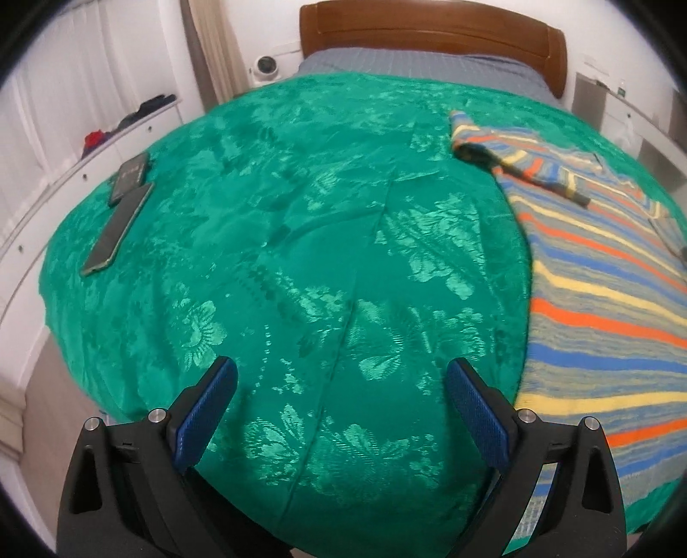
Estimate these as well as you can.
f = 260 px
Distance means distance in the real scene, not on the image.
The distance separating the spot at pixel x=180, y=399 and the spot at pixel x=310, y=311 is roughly 8.6 cm.
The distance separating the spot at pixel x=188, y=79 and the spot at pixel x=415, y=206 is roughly 237.4 cm.
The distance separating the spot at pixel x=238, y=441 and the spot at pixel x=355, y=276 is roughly 11.4 cm.
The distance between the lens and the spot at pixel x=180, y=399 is 7.4 cm.
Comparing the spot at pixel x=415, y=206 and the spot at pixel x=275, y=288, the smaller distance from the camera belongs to the spot at pixel x=275, y=288.
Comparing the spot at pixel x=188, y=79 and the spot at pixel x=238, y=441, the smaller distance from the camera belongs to the spot at pixel x=238, y=441.
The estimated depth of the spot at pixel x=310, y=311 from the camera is 14.7 cm.
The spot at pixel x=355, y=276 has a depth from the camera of 15.8 cm.
